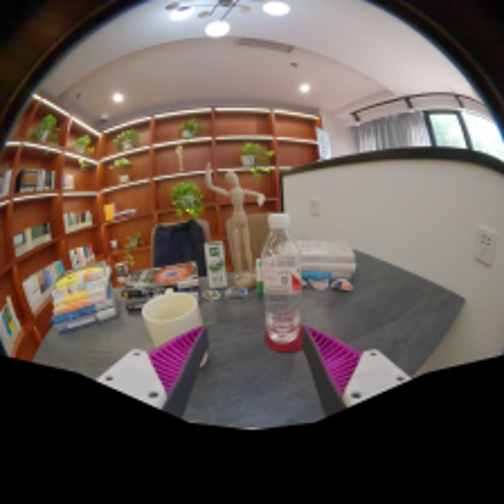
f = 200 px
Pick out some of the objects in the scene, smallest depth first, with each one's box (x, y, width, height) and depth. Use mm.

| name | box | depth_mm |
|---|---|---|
| clear plastic bottle | [261, 214, 41, 130] | 282 |
| white mug | [142, 292, 60, 54] | 303 |
| red coaster | [266, 326, 38, 27] | 313 |
| wooden mannequin figure | [205, 164, 61, 124] | 510 |
| green and white box | [205, 241, 22, 47] | 534 |
| book | [126, 261, 72, 27] | 554 |
| chair | [151, 218, 61, 59] | 1078 |
| chair | [225, 214, 45, 56] | 1189 |
| green potted plant | [112, 128, 28, 23] | 1783 |
| green potted plant | [108, 158, 22, 24] | 1929 |
| green potted plant | [180, 117, 22, 20] | 1984 |
| green potted plant | [171, 182, 34, 36] | 2134 |
| green potted plant | [241, 142, 33, 38] | 2231 |
| green potted plant | [124, 232, 20, 34] | 2246 |

